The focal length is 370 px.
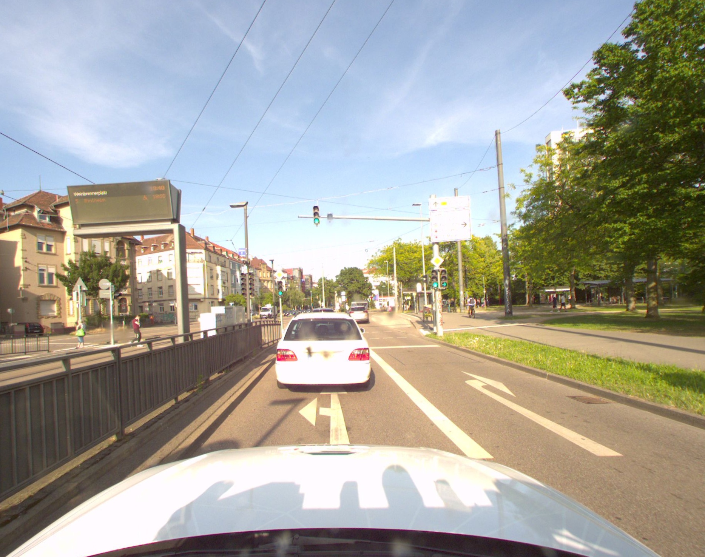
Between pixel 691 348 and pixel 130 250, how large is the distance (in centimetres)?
5892

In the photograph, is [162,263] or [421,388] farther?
[162,263]

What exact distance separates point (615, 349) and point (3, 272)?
5568 cm

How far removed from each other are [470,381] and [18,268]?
50.5m

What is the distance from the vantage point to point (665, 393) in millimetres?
5746

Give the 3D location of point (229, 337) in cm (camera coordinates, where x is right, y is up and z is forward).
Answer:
(-282, -132, 797)

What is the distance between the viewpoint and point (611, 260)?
53.5 feet

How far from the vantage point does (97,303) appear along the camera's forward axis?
4402cm

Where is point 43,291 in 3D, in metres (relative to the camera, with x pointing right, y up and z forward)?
(-36.47, -1.44, 39.77)

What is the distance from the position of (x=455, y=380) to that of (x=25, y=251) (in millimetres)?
50289

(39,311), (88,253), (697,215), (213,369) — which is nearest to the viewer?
(213,369)

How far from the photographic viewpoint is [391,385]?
7.21 m

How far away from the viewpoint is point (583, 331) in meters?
14.6

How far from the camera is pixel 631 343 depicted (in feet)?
35.3

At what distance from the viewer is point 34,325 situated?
34.0 m

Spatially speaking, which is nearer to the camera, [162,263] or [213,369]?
[213,369]

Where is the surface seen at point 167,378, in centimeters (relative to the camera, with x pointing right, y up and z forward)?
(-252, -134, 464)

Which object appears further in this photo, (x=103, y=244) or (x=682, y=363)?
(x=103, y=244)

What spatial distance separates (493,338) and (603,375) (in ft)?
23.5

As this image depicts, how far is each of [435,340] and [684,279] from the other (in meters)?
8.61

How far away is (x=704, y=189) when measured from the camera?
12979mm

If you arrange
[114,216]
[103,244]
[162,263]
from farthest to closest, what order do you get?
[162,263], [103,244], [114,216]

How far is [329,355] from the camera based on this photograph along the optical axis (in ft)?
19.8
